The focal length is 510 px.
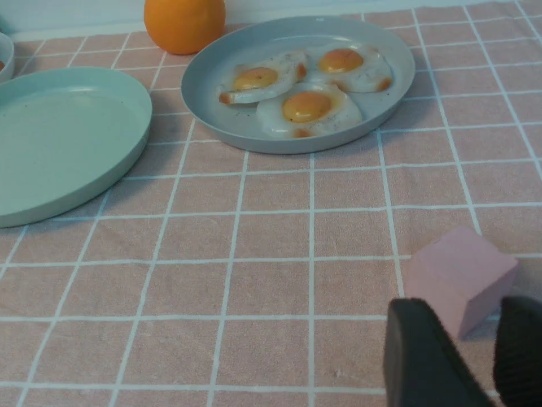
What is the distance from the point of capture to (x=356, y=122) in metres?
0.376

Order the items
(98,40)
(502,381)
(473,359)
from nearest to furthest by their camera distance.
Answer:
(502,381)
(473,359)
(98,40)

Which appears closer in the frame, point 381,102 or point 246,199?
point 246,199

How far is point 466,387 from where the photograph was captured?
0.078 m

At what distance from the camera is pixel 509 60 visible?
1.402 feet

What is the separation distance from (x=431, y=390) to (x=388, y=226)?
23.4 cm

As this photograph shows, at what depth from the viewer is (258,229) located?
321 millimetres

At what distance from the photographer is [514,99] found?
1.276 ft

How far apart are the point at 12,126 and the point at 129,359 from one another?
27.0 cm

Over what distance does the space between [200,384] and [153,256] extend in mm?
93

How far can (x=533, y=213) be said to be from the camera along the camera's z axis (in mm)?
307

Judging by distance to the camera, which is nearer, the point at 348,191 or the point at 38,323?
the point at 38,323

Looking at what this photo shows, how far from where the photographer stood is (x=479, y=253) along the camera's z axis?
0.805ft

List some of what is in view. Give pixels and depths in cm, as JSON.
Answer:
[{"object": "pink block", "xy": [458, 271], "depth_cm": 23.9}, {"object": "eggs", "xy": [305, 108], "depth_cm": 39.0}]

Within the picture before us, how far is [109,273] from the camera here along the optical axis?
12.13 inches

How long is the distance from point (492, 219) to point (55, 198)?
0.905 ft

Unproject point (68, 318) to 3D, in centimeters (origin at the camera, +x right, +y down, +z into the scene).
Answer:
(-11.5, 6.5, 28.7)

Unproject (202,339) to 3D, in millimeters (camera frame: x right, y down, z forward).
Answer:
(-36, 72, 268)
